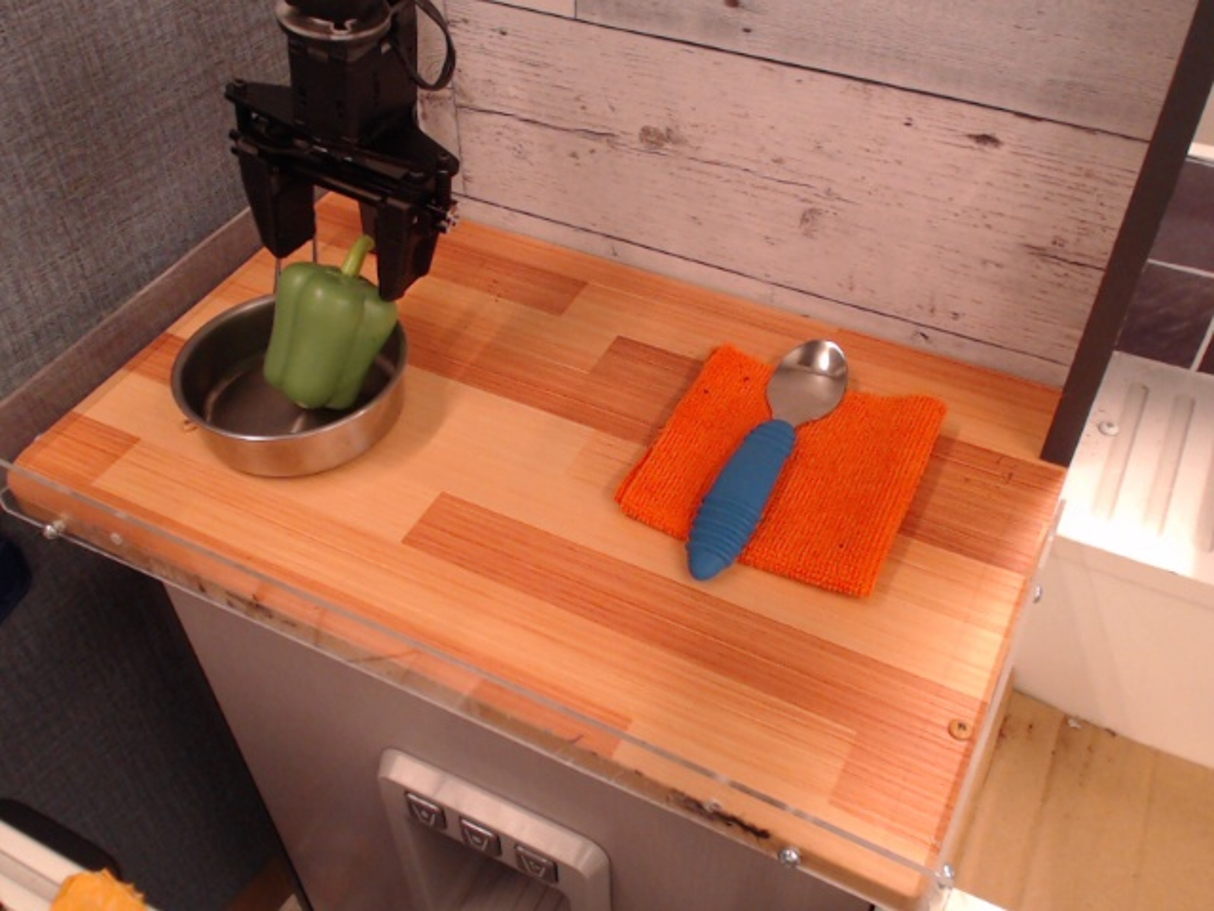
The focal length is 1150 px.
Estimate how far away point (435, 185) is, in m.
0.438
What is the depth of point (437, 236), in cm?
47.1
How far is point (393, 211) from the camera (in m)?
0.439
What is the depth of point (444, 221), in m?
0.444
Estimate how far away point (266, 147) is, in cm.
45.7
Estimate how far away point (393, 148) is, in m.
0.436
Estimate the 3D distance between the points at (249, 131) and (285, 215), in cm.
3.7
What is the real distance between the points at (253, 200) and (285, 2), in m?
0.091
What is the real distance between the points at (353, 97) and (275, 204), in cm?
7.2
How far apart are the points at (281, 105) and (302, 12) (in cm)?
5.3
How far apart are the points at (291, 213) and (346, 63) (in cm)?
9.2
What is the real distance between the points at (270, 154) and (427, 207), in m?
0.069
